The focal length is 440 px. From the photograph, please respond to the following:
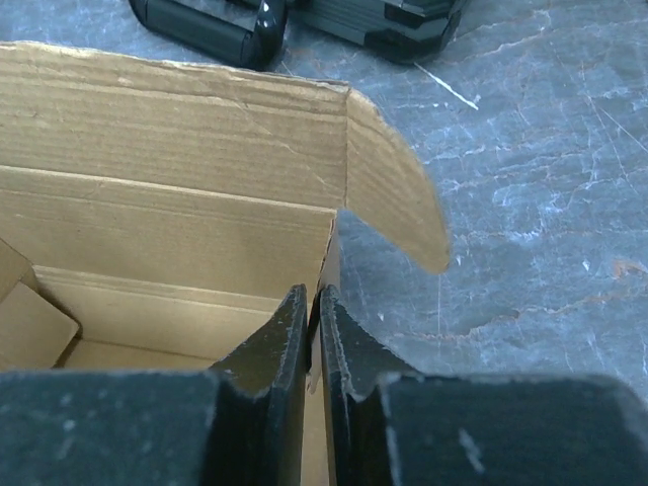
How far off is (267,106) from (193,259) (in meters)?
0.088

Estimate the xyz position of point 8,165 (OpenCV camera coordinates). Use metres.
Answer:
(-0.114, -0.028, 0.155)

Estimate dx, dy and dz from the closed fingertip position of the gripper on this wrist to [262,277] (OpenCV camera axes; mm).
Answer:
(-22, -2, 36)

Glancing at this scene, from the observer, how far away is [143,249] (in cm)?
18.6

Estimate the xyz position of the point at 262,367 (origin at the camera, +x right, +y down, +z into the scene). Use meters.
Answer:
(-0.011, 0.023, 0.079)

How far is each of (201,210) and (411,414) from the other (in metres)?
0.137

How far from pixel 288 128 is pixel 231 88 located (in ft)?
0.060

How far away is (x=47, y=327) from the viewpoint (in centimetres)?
22.9

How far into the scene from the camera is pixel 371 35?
0.953ft

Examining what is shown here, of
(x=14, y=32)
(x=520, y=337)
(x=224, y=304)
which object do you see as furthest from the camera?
(x=14, y=32)

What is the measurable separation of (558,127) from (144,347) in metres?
0.295

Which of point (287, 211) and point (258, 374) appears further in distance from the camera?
point (287, 211)

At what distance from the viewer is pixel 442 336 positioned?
0.246 meters

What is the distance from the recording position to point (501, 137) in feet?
0.946

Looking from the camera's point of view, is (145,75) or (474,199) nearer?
(145,75)

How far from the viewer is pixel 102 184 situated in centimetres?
15.6

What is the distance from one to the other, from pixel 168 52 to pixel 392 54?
0.563 feet

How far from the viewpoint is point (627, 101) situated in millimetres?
292

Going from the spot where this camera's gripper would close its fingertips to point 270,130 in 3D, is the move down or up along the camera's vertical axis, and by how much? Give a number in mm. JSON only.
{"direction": "up", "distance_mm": 49}

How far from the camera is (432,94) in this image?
11.95 inches

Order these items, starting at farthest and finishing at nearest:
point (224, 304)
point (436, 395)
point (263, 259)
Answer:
point (224, 304)
point (263, 259)
point (436, 395)

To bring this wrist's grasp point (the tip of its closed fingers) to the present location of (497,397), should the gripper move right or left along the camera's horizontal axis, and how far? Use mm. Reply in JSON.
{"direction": "right", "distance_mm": 17}

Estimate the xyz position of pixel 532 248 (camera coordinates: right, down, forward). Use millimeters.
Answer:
(123, 3, 260)

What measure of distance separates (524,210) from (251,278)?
7.00 inches

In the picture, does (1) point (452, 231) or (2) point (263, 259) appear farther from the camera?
(1) point (452, 231)

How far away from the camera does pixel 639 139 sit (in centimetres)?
28.1

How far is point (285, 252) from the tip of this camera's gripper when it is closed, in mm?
25
